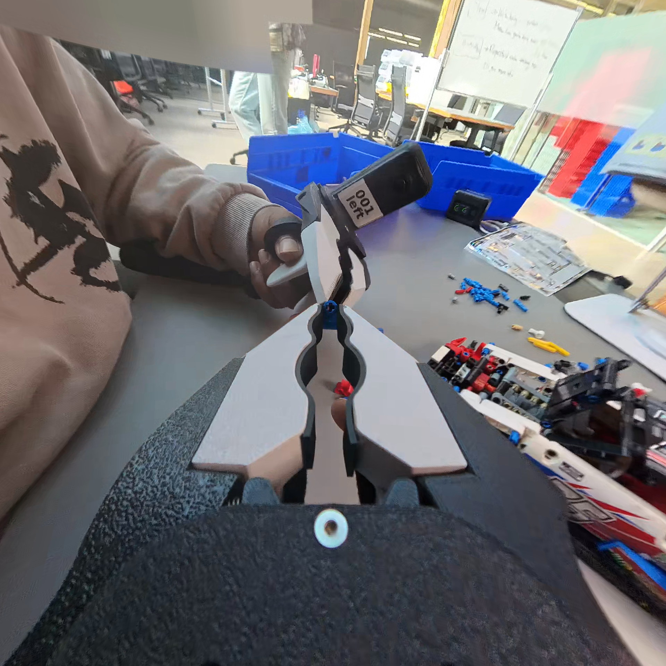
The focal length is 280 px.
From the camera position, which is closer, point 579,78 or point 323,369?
point 323,369

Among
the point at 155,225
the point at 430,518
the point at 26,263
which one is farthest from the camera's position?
the point at 155,225

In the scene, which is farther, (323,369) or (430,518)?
(323,369)

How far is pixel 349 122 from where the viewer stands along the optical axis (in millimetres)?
4278

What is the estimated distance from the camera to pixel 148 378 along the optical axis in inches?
9.05

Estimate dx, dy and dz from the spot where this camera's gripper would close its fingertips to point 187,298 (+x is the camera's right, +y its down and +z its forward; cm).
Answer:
(-16.1, -2.4, 15.7)

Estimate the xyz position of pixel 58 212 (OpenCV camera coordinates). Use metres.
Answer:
(-0.209, -0.091, 0.213)

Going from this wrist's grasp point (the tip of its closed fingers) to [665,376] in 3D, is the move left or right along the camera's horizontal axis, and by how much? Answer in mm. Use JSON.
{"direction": "right", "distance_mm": 386}

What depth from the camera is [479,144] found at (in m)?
3.46

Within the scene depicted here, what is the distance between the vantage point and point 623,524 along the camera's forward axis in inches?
6.48

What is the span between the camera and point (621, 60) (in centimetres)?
331.3

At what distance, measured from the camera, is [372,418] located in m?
0.07

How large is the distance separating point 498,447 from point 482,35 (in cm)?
339.4

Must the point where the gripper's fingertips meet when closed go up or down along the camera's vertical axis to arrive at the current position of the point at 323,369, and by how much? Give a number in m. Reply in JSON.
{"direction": "down", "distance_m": 0.049}

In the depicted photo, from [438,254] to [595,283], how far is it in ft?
0.94

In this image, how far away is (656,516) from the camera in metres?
0.16

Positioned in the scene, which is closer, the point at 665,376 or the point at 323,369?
the point at 323,369

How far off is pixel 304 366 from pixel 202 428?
36mm

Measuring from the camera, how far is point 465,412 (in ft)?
0.25

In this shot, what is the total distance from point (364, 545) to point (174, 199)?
1.135ft

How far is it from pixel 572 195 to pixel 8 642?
5.96 meters

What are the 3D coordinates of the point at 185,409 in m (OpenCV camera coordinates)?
(-0.040, 0.021, 0.077)

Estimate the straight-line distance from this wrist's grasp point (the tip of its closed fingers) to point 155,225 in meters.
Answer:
0.26

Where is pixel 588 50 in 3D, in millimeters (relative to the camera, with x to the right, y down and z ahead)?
(3235, -3578, 3539)

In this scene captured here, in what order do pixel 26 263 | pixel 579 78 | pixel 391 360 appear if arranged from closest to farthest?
1. pixel 391 360
2. pixel 26 263
3. pixel 579 78

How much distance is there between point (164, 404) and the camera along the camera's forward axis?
216 mm

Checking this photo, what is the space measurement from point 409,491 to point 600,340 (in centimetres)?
45.5
